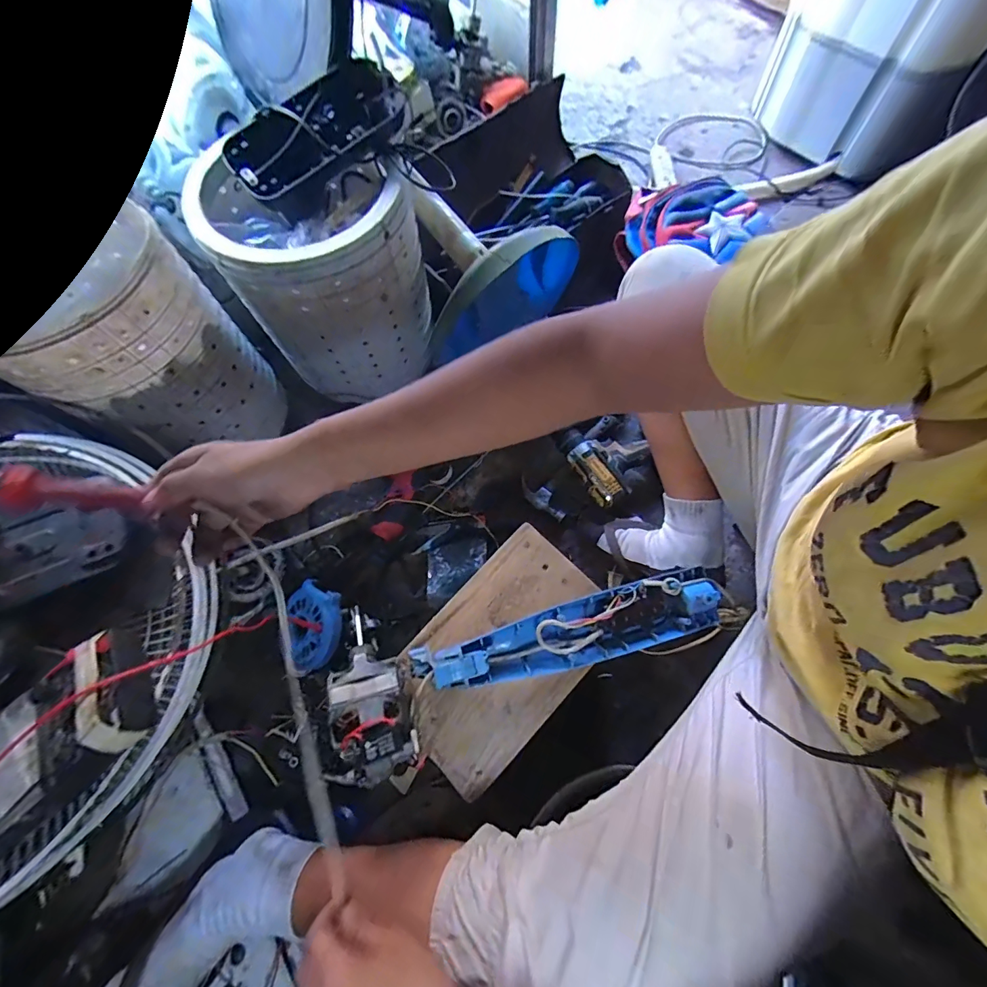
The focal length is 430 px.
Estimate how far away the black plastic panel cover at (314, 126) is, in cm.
55.0
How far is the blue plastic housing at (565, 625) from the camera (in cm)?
48.8
